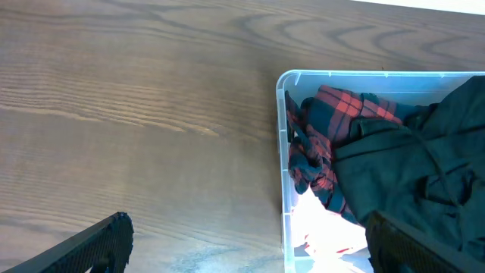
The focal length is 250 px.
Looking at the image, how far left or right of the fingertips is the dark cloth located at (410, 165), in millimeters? 206 millimetres right
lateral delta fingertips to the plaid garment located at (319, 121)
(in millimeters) 101 millimetres right
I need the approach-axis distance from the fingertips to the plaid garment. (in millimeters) approximately 237 millimetres
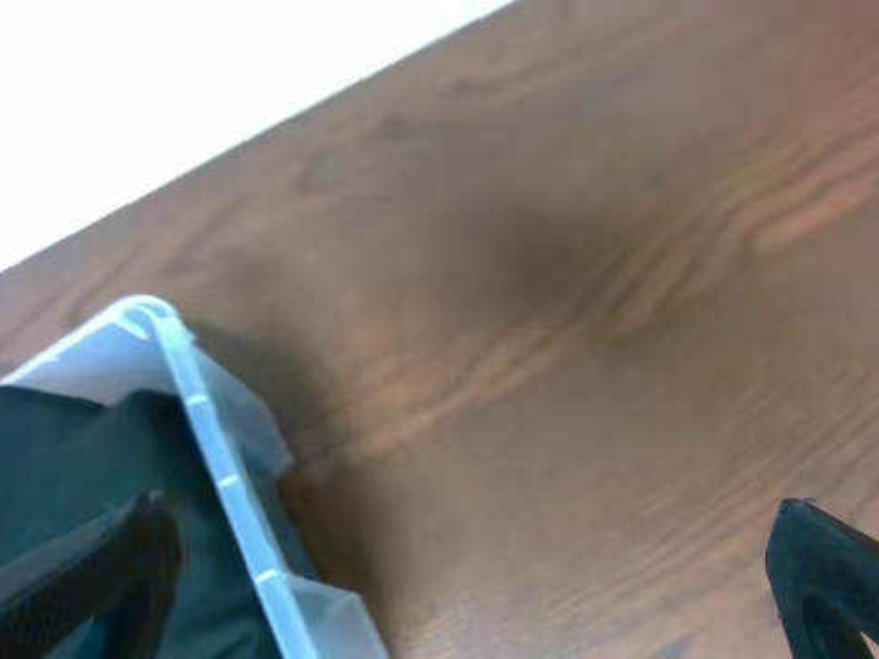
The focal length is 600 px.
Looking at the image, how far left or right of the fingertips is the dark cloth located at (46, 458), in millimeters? 220 millimetres left
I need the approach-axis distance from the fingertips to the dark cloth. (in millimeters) approximately 172 millimetres
